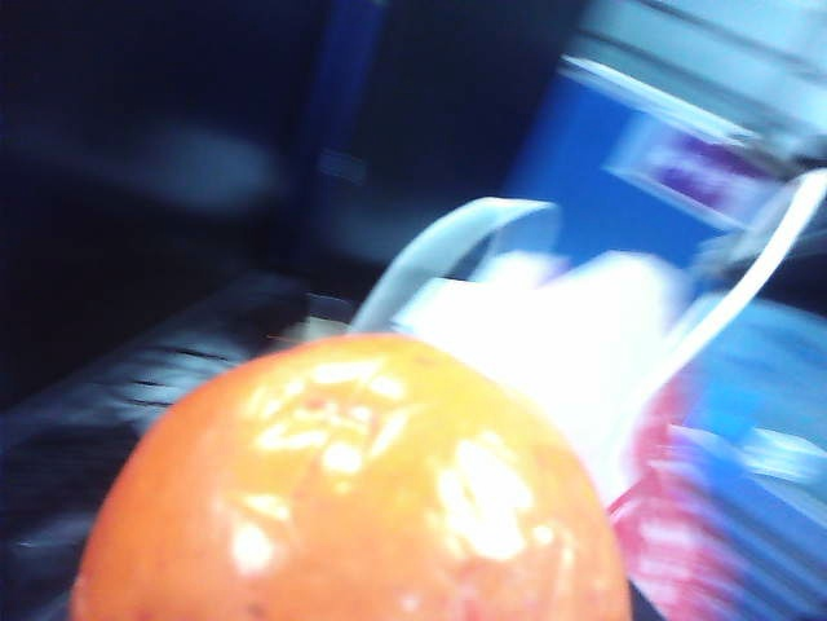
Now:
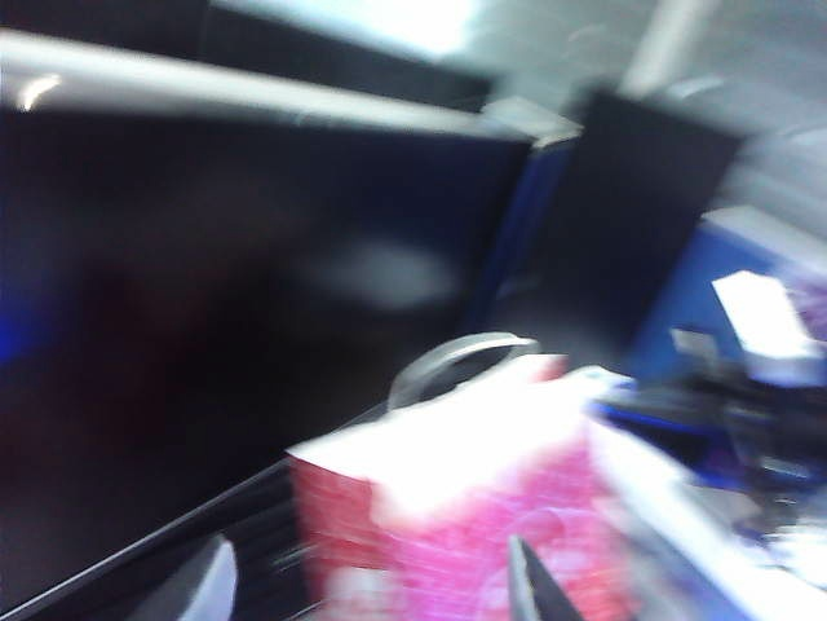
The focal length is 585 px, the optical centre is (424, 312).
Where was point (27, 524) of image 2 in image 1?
out of view
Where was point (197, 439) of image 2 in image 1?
out of view
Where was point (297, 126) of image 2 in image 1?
out of view
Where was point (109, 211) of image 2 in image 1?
out of view
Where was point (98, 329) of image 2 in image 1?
out of view
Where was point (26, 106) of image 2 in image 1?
out of view
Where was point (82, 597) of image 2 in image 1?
out of view
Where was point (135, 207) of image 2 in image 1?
out of view
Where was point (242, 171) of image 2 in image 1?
out of view
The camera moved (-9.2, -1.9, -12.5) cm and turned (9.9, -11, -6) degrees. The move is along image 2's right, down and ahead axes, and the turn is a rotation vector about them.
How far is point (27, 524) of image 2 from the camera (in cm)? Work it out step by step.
Match in image 1: out of view, so can't triangulate
Depth: about 36.6 cm
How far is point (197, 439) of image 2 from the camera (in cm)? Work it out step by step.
Match in image 1: out of view, so can't triangulate
Depth: about 45.0 cm
